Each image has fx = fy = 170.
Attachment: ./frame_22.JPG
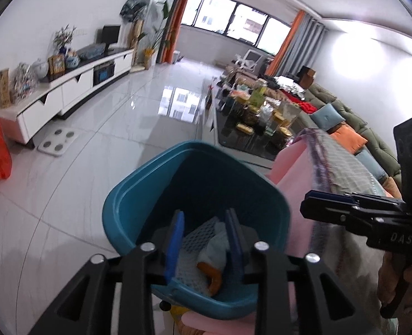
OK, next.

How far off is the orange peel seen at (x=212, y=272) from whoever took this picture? 8.9 inches.
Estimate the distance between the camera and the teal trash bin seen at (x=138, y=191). 7.8 inches.
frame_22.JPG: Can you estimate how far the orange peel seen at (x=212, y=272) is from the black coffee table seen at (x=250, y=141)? 29.2 inches.
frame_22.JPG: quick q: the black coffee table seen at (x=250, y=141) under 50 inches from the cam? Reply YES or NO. YES.
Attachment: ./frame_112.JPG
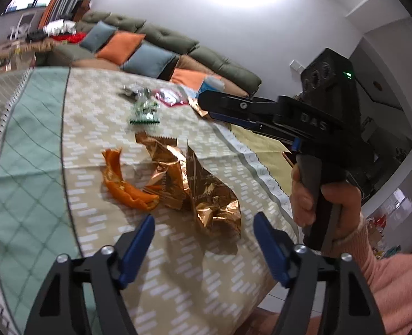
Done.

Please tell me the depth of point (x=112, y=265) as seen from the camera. 2.3 inches.
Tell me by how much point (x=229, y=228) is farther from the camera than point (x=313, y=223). 1.4 inches.
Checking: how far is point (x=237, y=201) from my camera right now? 6.1 inches.
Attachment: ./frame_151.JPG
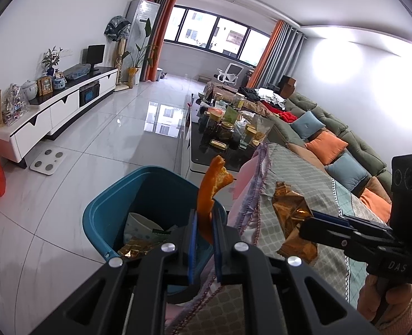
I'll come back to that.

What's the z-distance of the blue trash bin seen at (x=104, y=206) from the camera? 9.4 inches.
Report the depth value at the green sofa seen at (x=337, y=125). 65.3 inches.
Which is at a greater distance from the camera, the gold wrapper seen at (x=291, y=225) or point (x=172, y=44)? Point (x=172, y=44).
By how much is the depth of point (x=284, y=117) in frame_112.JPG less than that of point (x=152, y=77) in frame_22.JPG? 82.8 inches.
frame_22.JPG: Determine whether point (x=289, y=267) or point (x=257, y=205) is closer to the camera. Point (x=289, y=267).
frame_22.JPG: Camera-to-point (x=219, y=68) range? 151.0 inches.
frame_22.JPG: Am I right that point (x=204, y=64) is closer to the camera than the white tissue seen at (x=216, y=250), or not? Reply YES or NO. NO.
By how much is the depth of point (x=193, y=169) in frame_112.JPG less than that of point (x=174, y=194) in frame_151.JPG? 7.1 inches.
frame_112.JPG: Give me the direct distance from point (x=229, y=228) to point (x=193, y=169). 2.6 inches.
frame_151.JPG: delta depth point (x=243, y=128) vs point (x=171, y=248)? 38.3 inches.
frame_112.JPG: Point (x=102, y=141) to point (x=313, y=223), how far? 8.3 inches.
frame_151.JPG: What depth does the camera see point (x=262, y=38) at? 132.0 inches.
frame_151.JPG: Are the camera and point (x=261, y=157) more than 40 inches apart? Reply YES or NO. NO.
